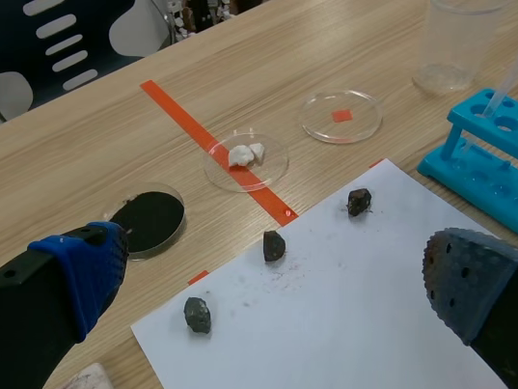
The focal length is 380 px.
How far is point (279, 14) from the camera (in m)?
0.599
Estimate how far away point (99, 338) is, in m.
0.314
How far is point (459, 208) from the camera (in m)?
0.345
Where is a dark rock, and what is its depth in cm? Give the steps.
Pixel: (196, 309)
Endpoints: (197, 298), (197, 332)
Size in pixels = 332 - 298 = 34 px
Physical size ~ 2.6 cm
Depth = focal length * physical size / size in pixels = 380 * 2.6 / 34 = 29.1 cm
